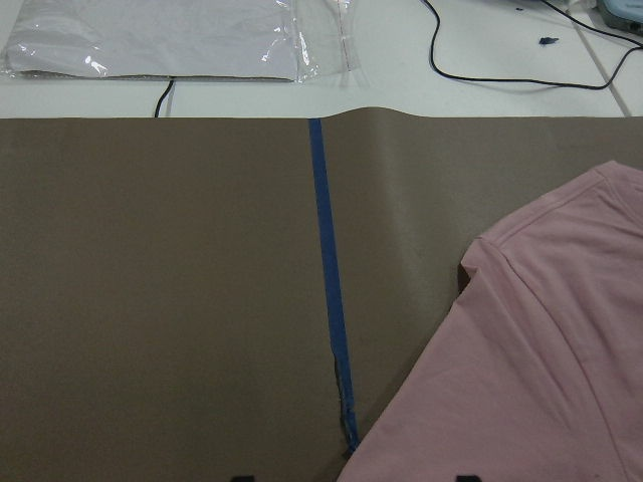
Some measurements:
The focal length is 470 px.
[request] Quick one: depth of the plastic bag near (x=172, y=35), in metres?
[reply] 0.582 metres.
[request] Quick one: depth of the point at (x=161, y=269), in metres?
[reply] 0.306 metres.
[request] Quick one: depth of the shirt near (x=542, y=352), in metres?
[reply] 0.294 metres.
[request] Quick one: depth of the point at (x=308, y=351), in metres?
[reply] 0.285 metres.
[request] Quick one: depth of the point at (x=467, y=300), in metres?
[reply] 0.308 metres.
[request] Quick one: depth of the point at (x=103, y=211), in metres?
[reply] 0.326 metres.
